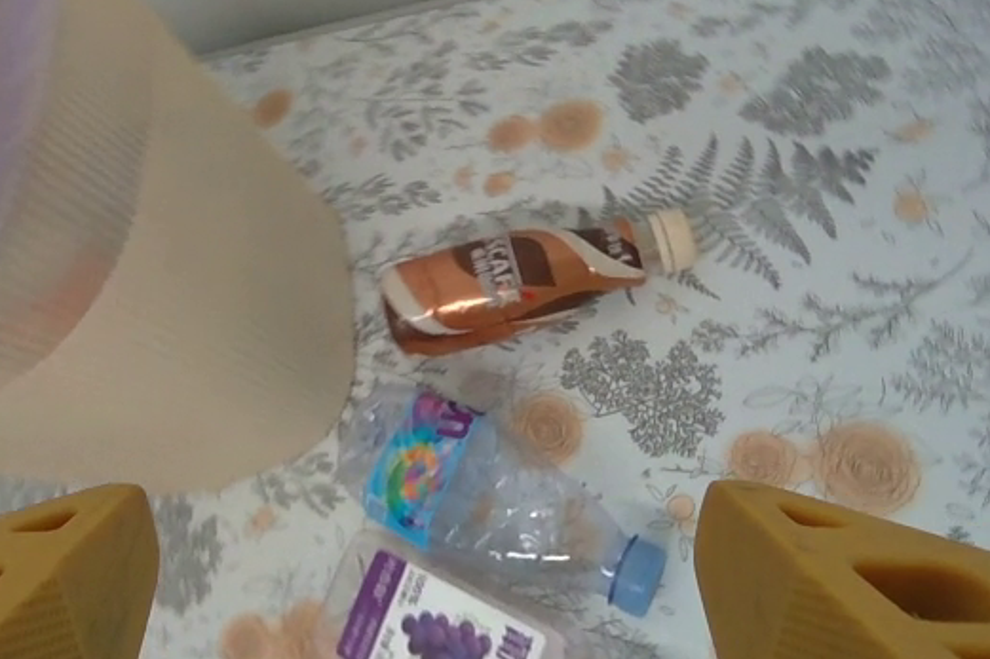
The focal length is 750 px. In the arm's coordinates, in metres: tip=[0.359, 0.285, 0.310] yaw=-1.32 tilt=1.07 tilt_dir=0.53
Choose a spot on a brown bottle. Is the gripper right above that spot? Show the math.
Brown bottle: pixel (519, 283)
Where the gripper would land: (739, 647)
Error right in the image ~ -0.066 m
Error up in the image ~ 0.163 m
Image right, in the arm's axes = (cos(yaw), sin(yaw)) = (cos(-1.32), sin(-1.32)) = (0.248, -0.969)
Image up, in the arm's axes = (-sin(yaw), cos(yaw)) = (0.969, 0.248)
Move = error right * image right + error up * image up = -0.066 * (0.248, -0.969) + 0.163 * (0.969, 0.248) = (0.142, 0.104) m
Target = tip + move = (0.359, 0.285) + (0.142, 0.104) = (0.501, 0.389) m
Length of the move = sqrt(0.142**2 + 0.104**2) = 0.176 m
Lined up (within 0.02 m)? 0.176 >= 0.02, so no
